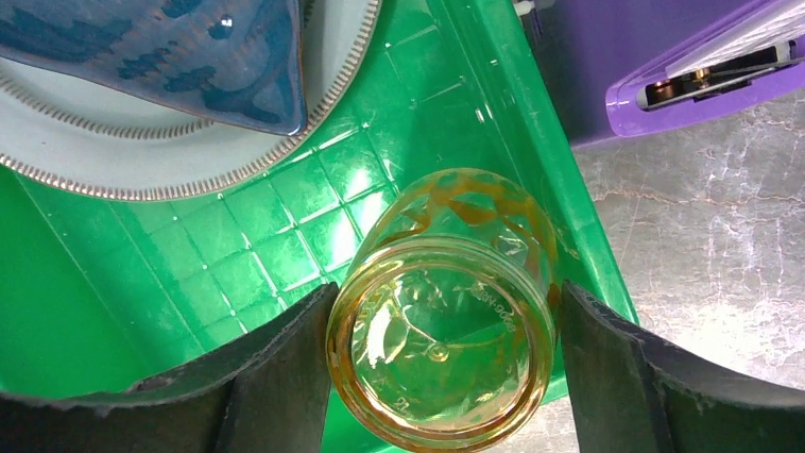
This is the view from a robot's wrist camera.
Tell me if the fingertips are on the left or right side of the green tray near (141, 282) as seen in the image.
right

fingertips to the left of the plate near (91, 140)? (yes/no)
no

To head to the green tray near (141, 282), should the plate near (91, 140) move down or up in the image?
down

